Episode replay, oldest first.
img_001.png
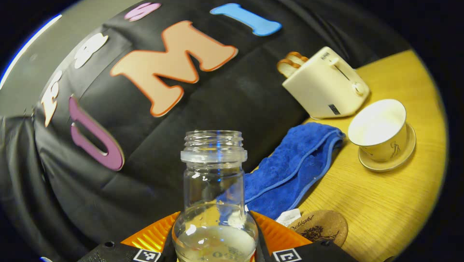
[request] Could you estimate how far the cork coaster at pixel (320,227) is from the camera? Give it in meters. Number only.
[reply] 0.125
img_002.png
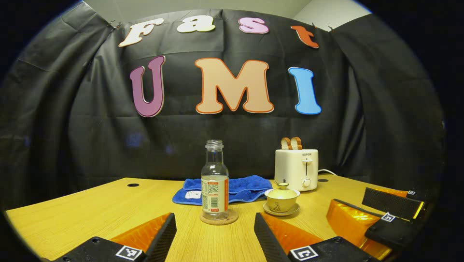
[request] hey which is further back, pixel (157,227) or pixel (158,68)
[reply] pixel (158,68)
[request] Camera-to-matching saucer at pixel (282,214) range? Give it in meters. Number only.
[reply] 0.284
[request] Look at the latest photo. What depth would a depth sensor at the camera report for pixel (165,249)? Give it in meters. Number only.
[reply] 0.078
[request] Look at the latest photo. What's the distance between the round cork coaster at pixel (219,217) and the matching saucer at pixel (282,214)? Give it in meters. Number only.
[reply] 0.144
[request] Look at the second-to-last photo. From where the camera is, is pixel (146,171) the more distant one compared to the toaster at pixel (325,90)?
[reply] yep
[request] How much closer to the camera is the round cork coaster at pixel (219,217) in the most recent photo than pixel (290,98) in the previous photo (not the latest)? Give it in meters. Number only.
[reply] 0.200
